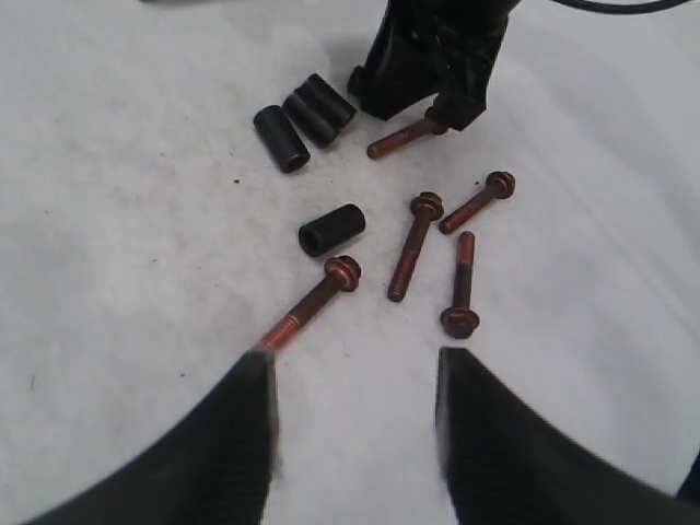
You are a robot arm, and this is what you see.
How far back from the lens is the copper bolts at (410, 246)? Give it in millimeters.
291 mm
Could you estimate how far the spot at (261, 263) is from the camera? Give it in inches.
9.9 in
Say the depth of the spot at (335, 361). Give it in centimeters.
24.5 cm
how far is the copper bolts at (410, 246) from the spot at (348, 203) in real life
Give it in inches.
1.6 in
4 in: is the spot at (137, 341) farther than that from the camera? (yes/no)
yes
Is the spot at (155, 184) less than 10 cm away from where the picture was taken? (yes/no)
no
